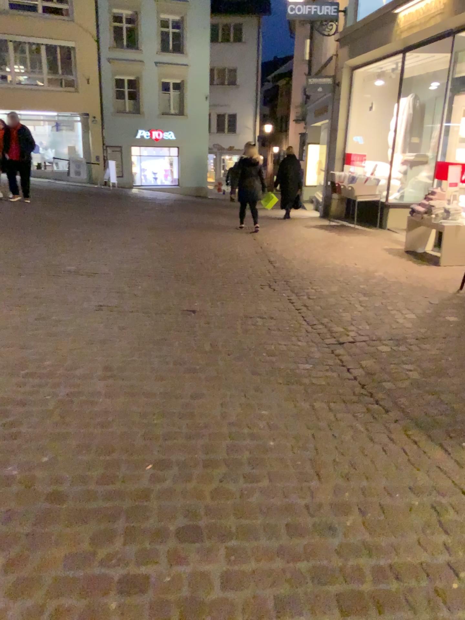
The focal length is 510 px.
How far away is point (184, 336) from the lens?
3.65m

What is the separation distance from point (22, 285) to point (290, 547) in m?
3.52

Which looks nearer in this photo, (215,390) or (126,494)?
(126,494)

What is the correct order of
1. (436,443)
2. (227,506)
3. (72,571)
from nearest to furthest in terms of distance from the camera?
(72,571) → (227,506) → (436,443)

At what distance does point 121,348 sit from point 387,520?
6.55 feet

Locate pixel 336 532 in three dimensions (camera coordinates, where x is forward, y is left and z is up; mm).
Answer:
(1837, -377, -823)

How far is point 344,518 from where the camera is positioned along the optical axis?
1912 mm

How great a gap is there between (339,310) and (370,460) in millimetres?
2301

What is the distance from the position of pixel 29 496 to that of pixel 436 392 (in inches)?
88.7

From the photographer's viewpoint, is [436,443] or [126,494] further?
[436,443]

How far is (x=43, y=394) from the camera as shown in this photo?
268 centimetres

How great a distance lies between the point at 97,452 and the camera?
87.1 inches

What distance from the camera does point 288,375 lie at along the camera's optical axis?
10.4 ft

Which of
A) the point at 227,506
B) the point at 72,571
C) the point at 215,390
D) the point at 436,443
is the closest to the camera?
the point at 72,571

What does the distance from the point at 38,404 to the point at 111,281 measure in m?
2.40

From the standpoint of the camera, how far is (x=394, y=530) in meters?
1.87

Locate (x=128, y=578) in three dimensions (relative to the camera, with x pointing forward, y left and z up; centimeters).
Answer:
(159, 32, -86)

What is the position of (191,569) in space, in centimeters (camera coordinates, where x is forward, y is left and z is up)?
(164, 13, -85)

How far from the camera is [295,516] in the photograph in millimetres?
1911

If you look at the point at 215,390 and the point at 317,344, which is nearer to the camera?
the point at 215,390

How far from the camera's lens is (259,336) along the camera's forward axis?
377 centimetres

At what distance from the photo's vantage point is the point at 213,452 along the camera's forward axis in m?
2.29

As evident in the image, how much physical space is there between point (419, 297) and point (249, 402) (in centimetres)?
274
